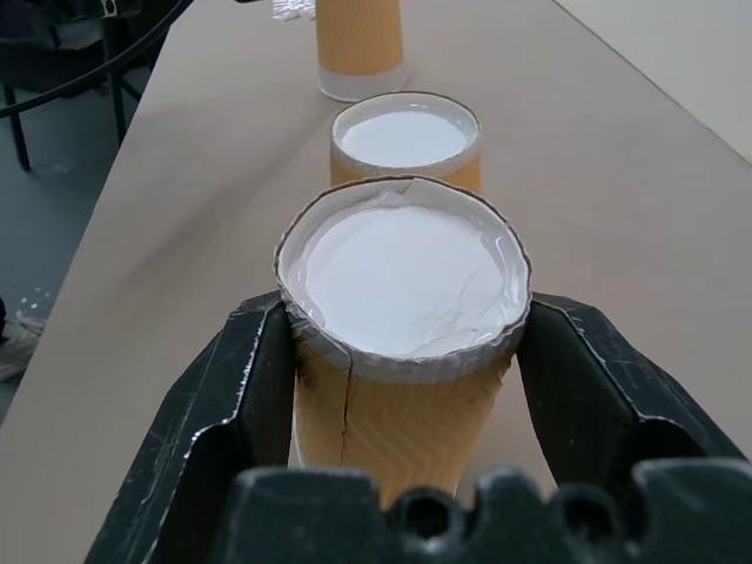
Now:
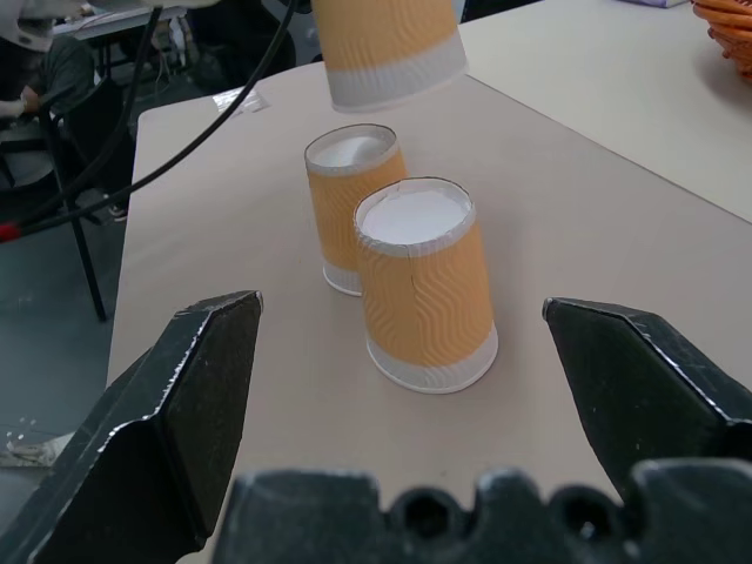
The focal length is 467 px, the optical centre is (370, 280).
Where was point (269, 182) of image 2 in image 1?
[305, 116]
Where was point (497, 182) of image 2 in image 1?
[596, 185]
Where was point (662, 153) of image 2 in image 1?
out of view
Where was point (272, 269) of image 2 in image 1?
[277, 239]
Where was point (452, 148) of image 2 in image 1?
[545, 121]
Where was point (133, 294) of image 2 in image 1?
[104, 230]
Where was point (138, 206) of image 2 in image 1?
[144, 111]
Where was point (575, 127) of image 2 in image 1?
[715, 127]
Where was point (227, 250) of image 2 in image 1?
[230, 198]
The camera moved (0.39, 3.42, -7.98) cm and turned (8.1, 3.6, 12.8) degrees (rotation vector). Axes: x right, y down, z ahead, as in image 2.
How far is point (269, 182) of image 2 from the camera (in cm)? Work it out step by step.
In image 1: (305, 116)
Lens distortion: small
Corrected for the turn = (305, 116) rotated by (-8.1, -3.6, -12.8) degrees = (251, 206)
Disparity in y = 206 − 182 = 24 px
Pixels from centre = 206 − 280 = -74 px
Depth = (focal length × move down − pixels from centre × move ahead) / disparity = (467 × 3.42 − (-74) × (-7.98)) / 24 = (1597.14 − 590.52) / 24 = 1006.62 / 24 = 41.9 cm
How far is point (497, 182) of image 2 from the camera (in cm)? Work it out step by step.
In image 1: (596, 185)
Lens distortion: small
Corrected for the turn = (596, 185) rotated by (-8.1, -3.6, -12.8) degrees = (538, 212)
Disparity in x = 538 − 497 = 41 px
Pixels from centre = 538 − 370 = 168 px
Depth = (focal length × move right − pixels from centre × move ahead) / disparity = (467 × 0.39 − 168 × (-7.98)) / 41 = (182.13 − (-1340.64)) / 41 = 1522.77 / 41 = 37.1 cm
